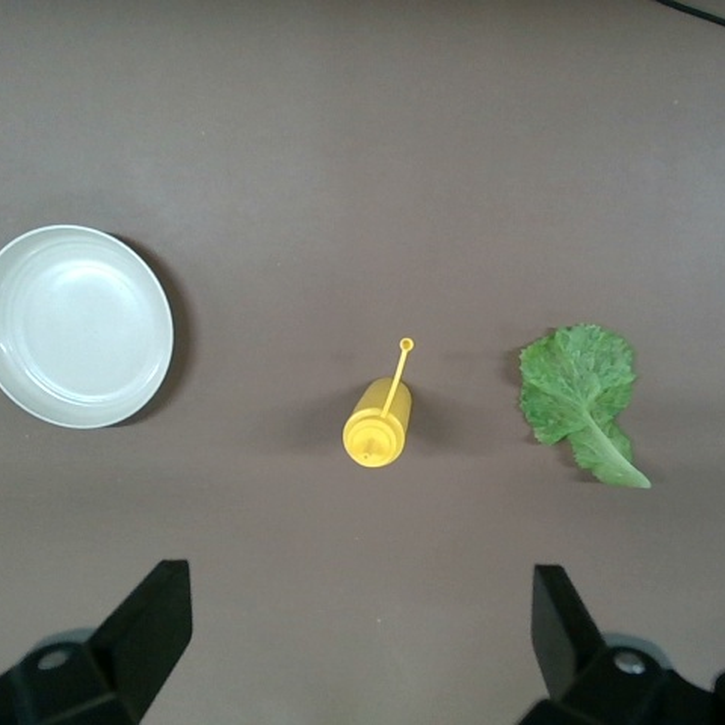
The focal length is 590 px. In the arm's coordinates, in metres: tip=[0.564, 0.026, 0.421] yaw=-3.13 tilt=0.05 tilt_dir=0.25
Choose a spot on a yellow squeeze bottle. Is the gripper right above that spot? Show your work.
Yellow squeeze bottle: pixel (376, 429)
Where the gripper would land: (412, 371)
Gap right in the picture ≈ -0.022 m
Gap up in the picture ≈ -0.023 m
Picture right, in the arm's axes = (cos(yaw), sin(yaw)) = (cos(-3.13), sin(-3.13)) = (-1.000, -0.012)
Picture up, in the arm's axes = (-sin(yaw), cos(yaw)) = (0.012, -1.000)
Move = gap right × picture right + gap up × picture up = -0.022 × (-1.000, -0.012) + (-0.023) × (0.012, -1.000) = (0.022, 0.023) m
Target = tip + move = (0.564, 0.026) + (0.022, 0.023) = (0.586, 0.049) m
Distance to move = √(0.022² + 0.023²) = 0.032 m
Lined up (within 0.02 m)? 0.032 ≥ 0.02, so no
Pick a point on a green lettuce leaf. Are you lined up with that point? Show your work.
Green lettuce leaf: pixel (577, 397)
Where the gripper would land: (412, 371)
Gap right in the picture ≈ 0.157 m
Gap up in the picture ≈ -0.024 m
Picture right, in the arm's axes = (cos(yaw), sin(yaw)) = (cos(-3.13), sin(-3.13)) = (-1.000, -0.012)
Picture up, in the arm's axes = (-sin(yaw), cos(yaw)) = (0.012, -1.000)
Move = gap right × picture right + gap up × picture up = 0.157 × (-1.000, -0.012) + (-0.024) × (0.012, -1.000) = (-0.157, 0.022) m
Target = tip + move = (0.564, 0.026) + (-0.157, 0.022) = (0.407, 0.048) m
Distance to move = √((-0.157)² + 0.022²) = 0.159 m
Lined up (within 0.02 m)? 0.159 ≥ 0.02, so no
